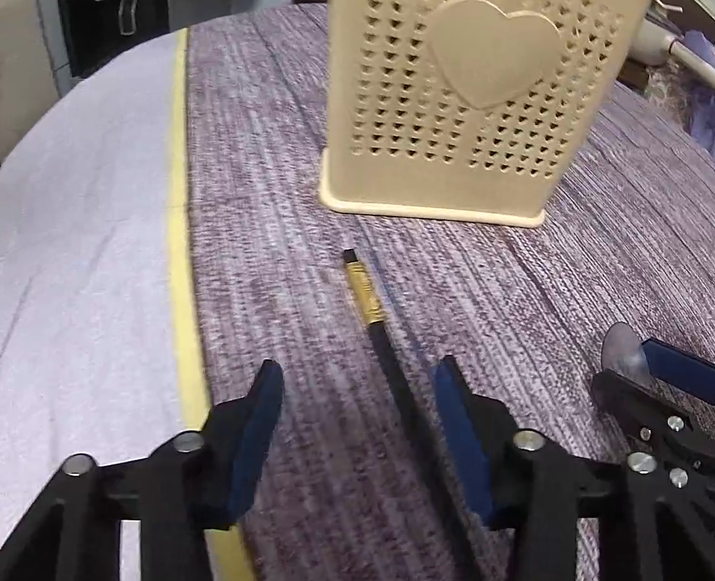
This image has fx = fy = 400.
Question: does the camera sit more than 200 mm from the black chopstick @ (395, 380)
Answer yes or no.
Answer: No

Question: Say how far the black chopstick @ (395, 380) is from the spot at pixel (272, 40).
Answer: 374 mm

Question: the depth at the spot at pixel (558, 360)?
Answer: 160 mm

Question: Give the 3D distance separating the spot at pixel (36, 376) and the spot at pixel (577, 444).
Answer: 231 mm

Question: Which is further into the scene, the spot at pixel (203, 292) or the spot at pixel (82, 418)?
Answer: The spot at pixel (203, 292)

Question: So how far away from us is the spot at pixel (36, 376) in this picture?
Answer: 127 mm

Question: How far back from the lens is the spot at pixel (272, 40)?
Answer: 351 mm

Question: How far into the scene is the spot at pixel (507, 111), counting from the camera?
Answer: 152 mm

